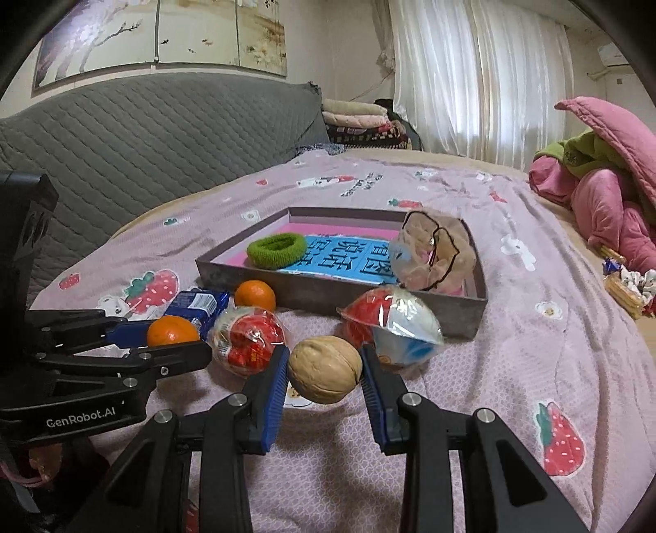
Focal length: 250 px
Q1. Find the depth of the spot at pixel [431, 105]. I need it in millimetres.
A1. 1951 millimetres

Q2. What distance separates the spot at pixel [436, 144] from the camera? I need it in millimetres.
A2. 2180 millimetres

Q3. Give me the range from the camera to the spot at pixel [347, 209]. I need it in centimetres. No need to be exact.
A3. 40 centimetres

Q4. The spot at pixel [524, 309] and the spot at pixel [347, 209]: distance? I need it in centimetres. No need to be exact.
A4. 30 centimetres

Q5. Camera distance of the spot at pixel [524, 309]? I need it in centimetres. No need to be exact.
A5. 20 centimetres

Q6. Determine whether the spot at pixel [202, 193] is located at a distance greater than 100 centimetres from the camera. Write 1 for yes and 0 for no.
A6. 0

